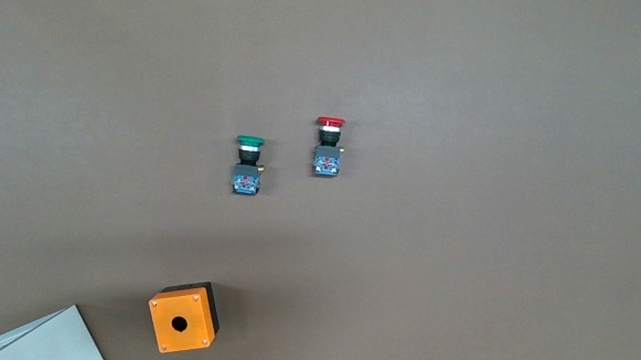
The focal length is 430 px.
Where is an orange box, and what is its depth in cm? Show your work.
Location: (184, 317)
Edge pixels: (179, 286), (189, 349)
Apparent size = sqrt((189 - 179)**2 + (349 - 286)**2) = 64 px
Real size ~ 9.0 cm
Distance = focal length * real size / apparent size = 430 * 9.0 / 64 = 60.5 cm
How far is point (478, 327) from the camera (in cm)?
65.9
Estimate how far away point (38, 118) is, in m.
0.599
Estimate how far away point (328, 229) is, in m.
0.630
